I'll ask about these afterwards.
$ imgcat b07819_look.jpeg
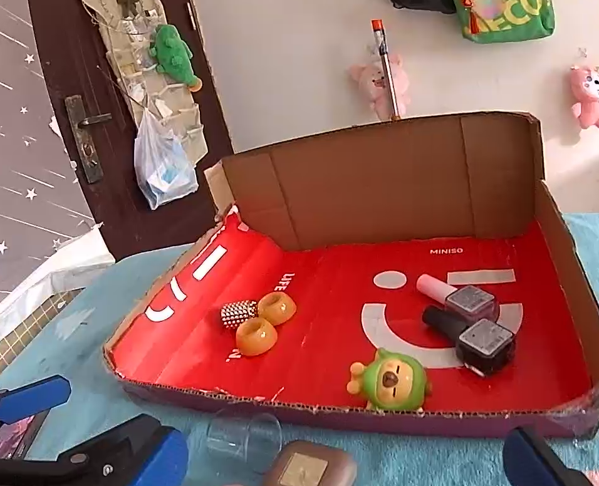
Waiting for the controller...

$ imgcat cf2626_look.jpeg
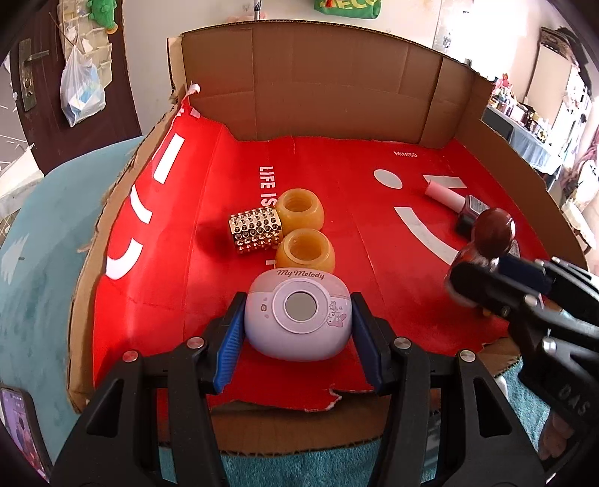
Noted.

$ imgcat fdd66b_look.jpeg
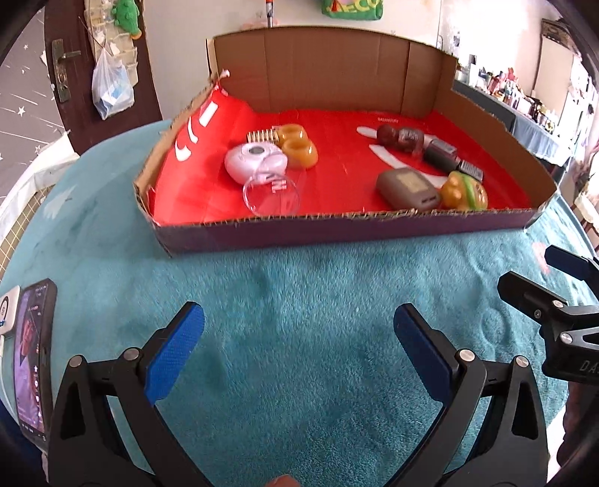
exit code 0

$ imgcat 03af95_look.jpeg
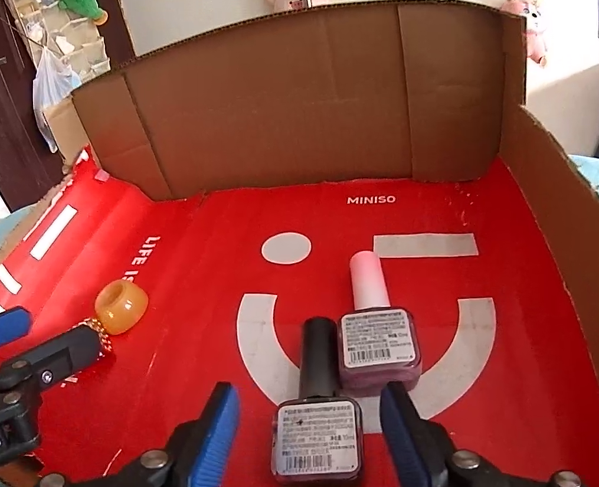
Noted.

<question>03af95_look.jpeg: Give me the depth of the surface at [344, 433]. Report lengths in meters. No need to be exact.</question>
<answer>0.1 m</answer>
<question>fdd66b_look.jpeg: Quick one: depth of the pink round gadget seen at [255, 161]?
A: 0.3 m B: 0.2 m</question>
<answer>B: 0.2 m</answer>
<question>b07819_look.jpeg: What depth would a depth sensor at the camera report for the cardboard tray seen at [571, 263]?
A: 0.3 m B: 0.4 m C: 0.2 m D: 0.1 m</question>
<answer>C: 0.2 m</answer>
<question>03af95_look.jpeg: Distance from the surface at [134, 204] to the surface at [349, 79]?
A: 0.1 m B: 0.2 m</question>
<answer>B: 0.2 m</answer>
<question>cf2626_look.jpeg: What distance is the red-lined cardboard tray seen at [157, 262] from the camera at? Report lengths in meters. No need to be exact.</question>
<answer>0.1 m</answer>
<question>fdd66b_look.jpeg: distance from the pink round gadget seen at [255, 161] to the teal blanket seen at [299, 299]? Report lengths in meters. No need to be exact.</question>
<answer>0.1 m</answer>
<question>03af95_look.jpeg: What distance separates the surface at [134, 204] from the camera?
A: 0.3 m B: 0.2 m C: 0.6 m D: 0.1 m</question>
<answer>A: 0.3 m</answer>
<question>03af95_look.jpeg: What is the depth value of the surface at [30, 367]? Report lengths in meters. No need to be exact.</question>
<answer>0.1 m</answer>
